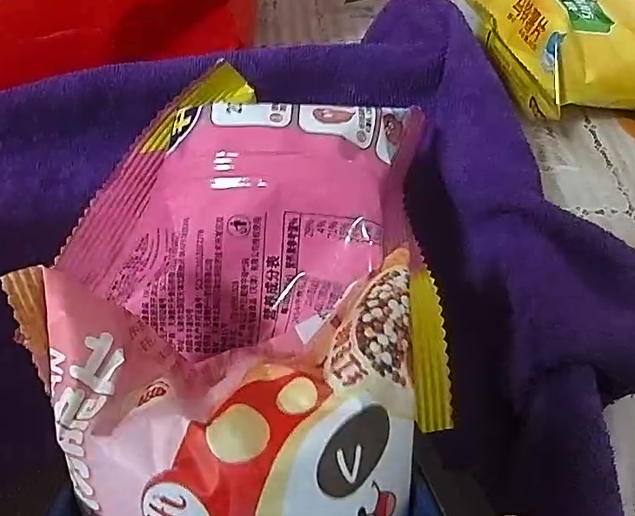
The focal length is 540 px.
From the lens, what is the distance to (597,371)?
0.12 meters

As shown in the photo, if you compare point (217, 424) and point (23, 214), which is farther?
point (23, 214)

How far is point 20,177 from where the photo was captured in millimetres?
201

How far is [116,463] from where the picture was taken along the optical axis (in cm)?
8.0

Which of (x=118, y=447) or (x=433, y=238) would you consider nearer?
(x=118, y=447)

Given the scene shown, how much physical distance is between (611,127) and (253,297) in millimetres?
194

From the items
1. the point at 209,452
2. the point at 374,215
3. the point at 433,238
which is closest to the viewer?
the point at 209,452

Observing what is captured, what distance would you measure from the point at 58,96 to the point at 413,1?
15.3cm

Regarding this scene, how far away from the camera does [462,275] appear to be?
0.16 metres

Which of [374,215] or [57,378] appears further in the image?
[374,215]

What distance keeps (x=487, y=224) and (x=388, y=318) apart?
0.222 feet

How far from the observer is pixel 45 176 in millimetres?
200

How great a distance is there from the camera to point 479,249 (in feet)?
0.50

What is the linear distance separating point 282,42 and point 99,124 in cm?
10.9

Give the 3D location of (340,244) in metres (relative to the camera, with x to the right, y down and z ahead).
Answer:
(0.005, -0.003, 0.123)

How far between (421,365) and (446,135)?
3.38 inches

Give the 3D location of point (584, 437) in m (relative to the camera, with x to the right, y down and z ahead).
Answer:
(0.064, 0.040, 0.109)

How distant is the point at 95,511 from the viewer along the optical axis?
0.264ft

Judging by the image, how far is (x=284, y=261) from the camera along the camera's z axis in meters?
0.12

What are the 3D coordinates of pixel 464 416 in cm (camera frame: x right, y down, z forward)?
(4.1, 4.2, 13.7)

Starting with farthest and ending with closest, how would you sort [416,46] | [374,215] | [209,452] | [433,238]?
[416,46] > [433,238] > [374,215] > [209,452]

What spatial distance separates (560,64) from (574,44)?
0.036ft

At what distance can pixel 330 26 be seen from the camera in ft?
0.88
